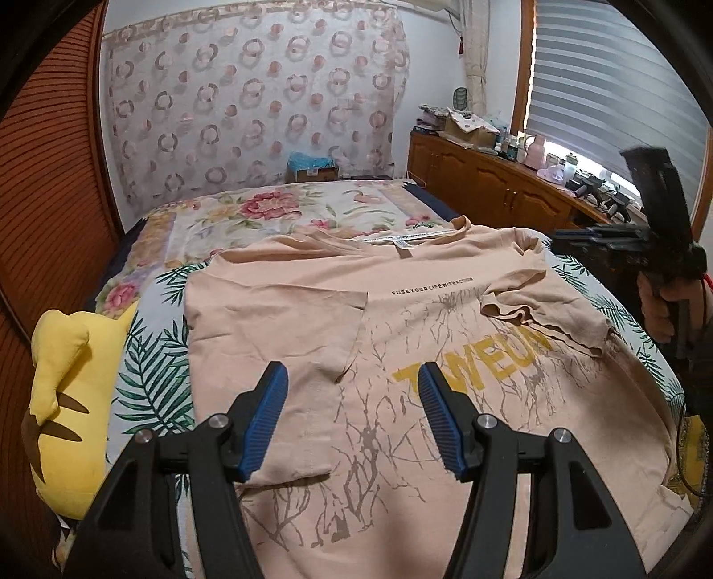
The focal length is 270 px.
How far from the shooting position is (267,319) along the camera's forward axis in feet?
0.779

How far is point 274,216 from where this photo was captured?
103.3cm

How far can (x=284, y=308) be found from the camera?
0.815ft

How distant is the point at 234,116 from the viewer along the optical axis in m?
1.457

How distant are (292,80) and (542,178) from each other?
1.720 m

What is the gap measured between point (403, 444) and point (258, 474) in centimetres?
9.6

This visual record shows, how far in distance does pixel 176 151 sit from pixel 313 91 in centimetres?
106.2

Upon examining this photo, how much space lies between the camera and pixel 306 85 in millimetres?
1495

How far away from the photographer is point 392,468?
0.481ft

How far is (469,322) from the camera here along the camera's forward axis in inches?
9.91

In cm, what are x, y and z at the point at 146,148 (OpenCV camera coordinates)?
(-146.2, -103.3, 129.5)

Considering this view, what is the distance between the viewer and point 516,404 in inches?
7.17

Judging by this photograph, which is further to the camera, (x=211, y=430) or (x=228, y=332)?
(x=228, y=332)

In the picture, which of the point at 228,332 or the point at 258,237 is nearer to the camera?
the point at 228,332

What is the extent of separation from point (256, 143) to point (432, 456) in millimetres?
2051

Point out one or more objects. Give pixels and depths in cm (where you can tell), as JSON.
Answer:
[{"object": "bed", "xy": [267, 214], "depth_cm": 104.9}, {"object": "peach T-shirt", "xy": [427, 311], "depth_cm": 25.7}, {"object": "yellow lettering", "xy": [472, 364], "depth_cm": 21.3}, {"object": "yellow plush toy", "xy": [67, 401]}]

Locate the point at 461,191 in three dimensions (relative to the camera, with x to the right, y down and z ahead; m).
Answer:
(0.732, -0.714, 1.683)
